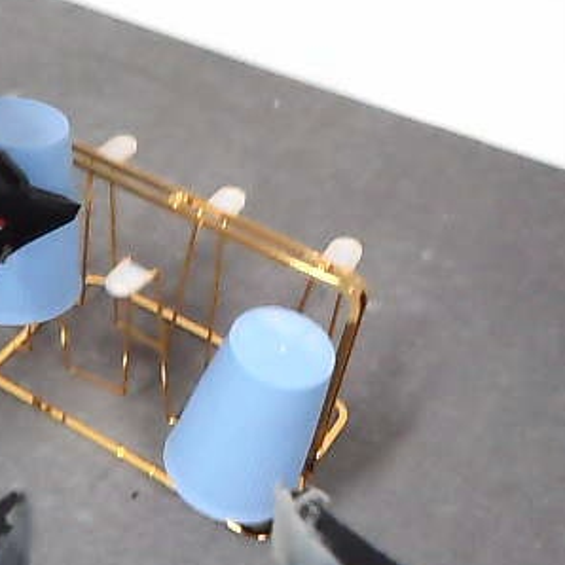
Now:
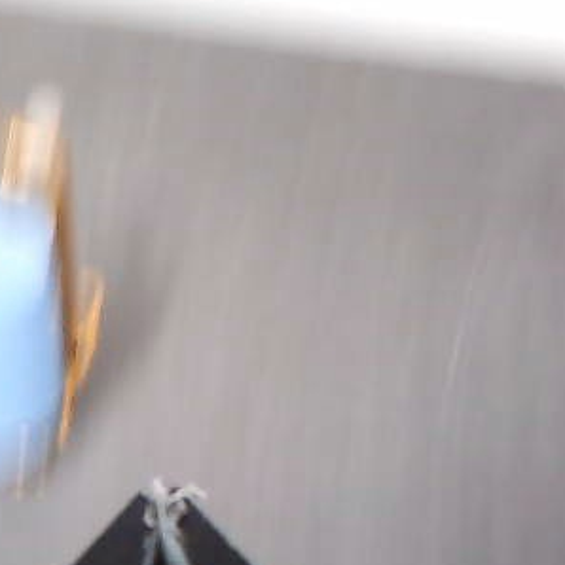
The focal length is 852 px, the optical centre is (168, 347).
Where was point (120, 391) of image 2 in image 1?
[347, 495]
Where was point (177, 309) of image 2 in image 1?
[419, 429]
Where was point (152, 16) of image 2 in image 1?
[453, 133]
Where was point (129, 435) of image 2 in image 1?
hidden
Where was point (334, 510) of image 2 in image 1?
out of view
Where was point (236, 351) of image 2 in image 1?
[472, 488]
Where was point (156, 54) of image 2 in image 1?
[449, 171]
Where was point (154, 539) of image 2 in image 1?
on the gripper
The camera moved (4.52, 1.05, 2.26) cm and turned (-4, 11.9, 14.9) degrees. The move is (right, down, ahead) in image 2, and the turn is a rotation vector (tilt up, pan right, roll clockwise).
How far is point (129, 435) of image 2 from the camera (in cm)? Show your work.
Match in image 1: hidden, so can't triangulate
Depth by eye ≈ 52.3 cm
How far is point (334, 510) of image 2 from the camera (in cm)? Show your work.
Match in image 1: out of view, so can't triangulate
Depth by eye ≈ 49.8 cm
